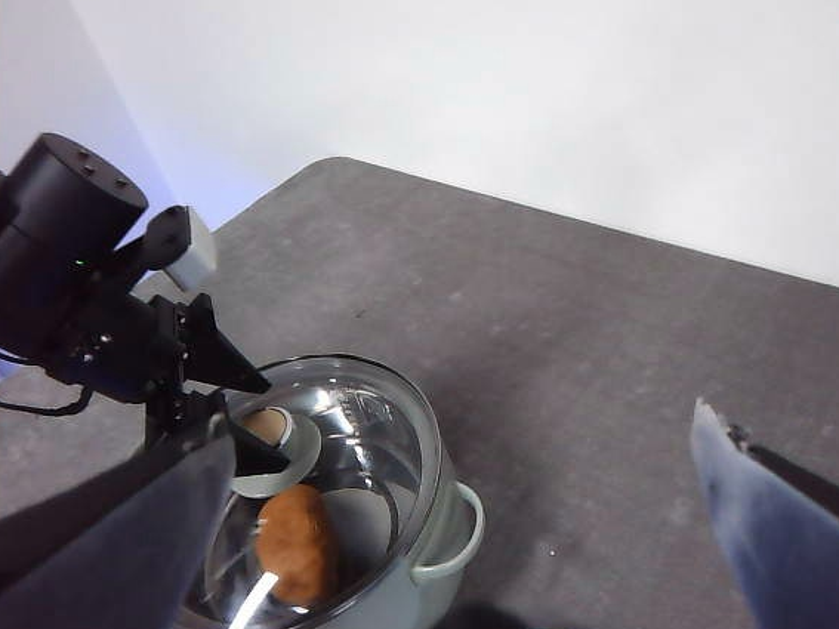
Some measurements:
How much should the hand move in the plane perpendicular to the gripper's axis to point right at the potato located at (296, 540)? left by 111 mm and down by 226 mm
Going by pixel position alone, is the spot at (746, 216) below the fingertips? no
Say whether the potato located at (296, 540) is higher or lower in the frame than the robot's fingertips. lower
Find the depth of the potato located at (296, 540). about 433 mm
